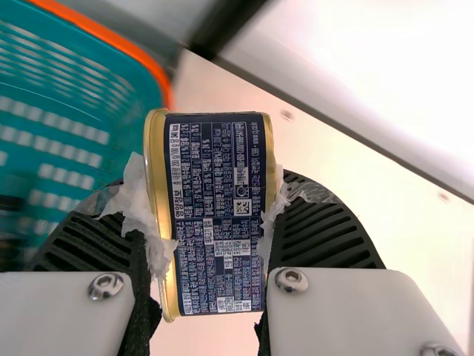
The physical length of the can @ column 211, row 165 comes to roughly 3 inches.
